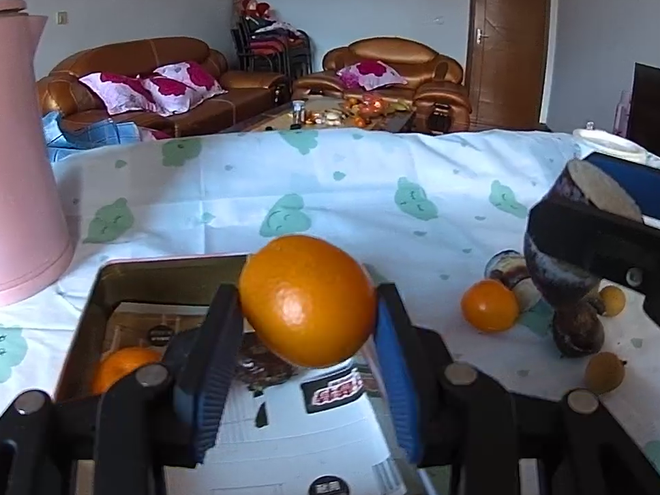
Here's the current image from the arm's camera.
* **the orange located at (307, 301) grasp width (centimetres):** 3.4
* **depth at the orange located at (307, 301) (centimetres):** 10.2
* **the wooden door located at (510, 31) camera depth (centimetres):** 368.5
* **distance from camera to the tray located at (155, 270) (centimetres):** 26.0
